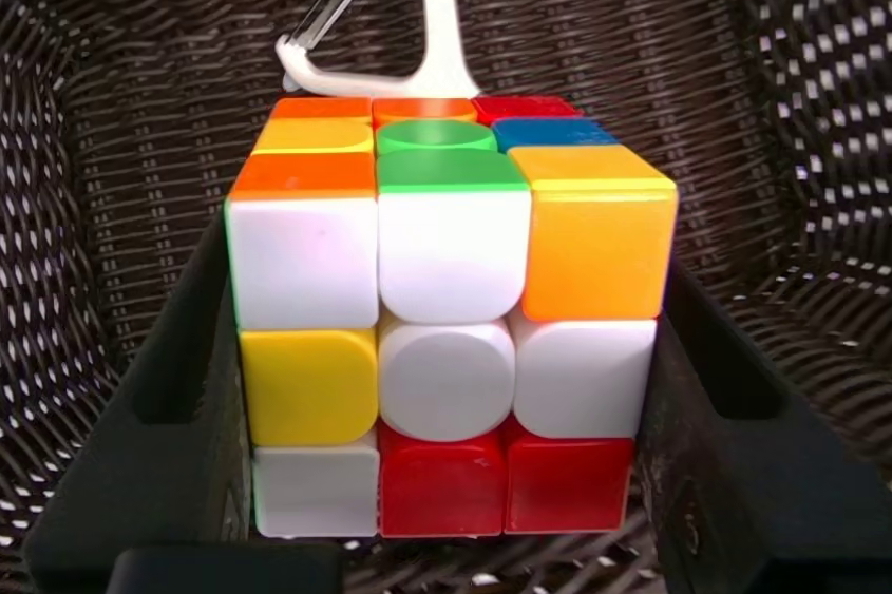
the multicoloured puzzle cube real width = 60 millimeters
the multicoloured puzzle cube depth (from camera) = 92 millimeters
